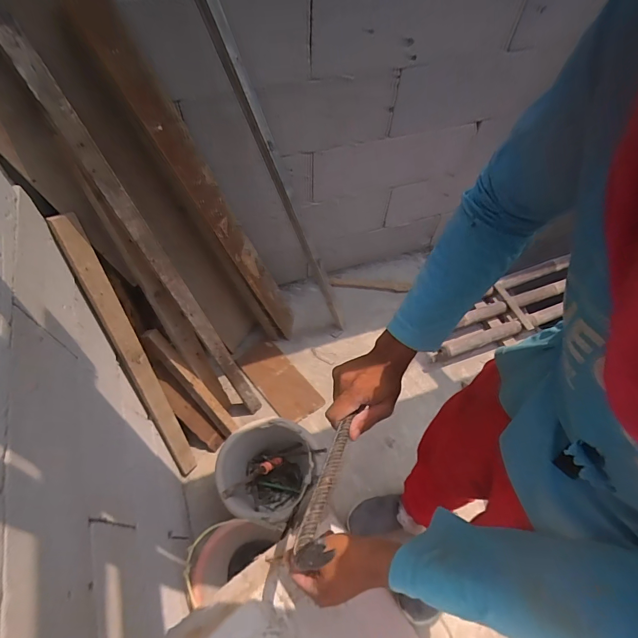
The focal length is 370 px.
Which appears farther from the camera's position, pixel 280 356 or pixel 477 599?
pixel 280 356

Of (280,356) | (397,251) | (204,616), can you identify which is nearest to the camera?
(204,616)

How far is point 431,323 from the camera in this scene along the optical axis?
1.585ft

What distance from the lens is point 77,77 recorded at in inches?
27.89

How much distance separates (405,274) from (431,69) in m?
0.833

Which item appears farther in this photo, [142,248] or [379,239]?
[379,239]

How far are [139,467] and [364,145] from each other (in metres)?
1.080

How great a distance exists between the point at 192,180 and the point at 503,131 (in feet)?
3.371

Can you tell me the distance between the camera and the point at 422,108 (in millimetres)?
1057

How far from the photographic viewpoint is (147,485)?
0.883 meters

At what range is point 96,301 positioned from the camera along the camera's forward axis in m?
0.852

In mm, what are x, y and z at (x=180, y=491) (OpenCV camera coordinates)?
(-407, 507, 1091)

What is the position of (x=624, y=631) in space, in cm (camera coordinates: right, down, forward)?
(20.5, 21.0, 25.0)

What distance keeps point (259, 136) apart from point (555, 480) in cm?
85.4

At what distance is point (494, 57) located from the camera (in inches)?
39.71

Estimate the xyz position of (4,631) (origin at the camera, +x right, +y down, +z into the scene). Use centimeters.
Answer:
(-31.7, 31.6, 37.6)

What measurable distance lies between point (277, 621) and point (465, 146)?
1.350 meters

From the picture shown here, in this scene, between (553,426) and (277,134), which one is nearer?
(553,426)

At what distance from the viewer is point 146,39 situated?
2.416ft

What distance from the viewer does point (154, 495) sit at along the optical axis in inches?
35.78

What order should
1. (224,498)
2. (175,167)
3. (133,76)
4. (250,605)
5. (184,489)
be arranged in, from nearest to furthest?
(250,605) → (133,76) → (175,167) → (224,498) → (184,489)

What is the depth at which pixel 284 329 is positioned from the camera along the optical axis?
1414 mm

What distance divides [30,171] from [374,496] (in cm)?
122.7
